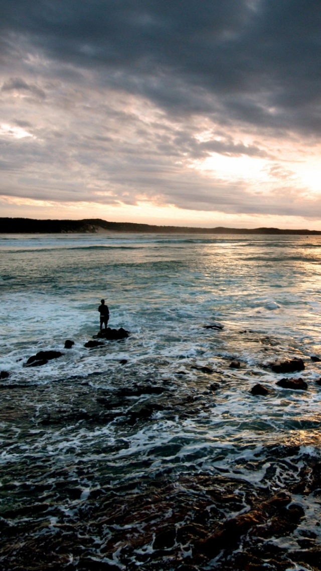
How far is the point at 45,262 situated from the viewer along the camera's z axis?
4484 centimetres

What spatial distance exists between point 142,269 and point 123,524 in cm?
3450

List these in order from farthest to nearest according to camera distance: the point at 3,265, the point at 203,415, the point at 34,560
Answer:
the point at 3,265
the point at 203,415
the point at 34,560

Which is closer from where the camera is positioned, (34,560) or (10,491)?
(34,560)

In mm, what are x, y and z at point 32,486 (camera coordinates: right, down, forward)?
(-2205, 3448, 6027)

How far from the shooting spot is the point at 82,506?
5574mm

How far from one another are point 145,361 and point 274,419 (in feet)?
16.6

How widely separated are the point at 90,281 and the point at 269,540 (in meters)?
26.4

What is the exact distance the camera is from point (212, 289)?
26797 mm

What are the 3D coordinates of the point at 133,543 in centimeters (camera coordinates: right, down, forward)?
(-37, 357, 486)

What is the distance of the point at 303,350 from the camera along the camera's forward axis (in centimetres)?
1295

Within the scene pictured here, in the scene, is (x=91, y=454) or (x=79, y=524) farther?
(x=91, y=454)

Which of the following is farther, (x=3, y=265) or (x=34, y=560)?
(x=3, y=265)

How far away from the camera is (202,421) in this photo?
322 inches

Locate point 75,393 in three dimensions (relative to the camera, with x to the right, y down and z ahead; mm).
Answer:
(-2319, 2952, 9609)

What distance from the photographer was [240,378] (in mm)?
10617

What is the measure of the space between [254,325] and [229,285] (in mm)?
12397

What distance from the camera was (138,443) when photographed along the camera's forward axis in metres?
7.28

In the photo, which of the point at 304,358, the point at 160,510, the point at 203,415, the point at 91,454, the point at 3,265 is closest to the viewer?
the point at 160,510

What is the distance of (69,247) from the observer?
3034 inches

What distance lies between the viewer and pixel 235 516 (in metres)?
5.27

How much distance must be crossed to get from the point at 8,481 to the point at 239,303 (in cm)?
1738

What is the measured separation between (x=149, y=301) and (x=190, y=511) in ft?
55.0
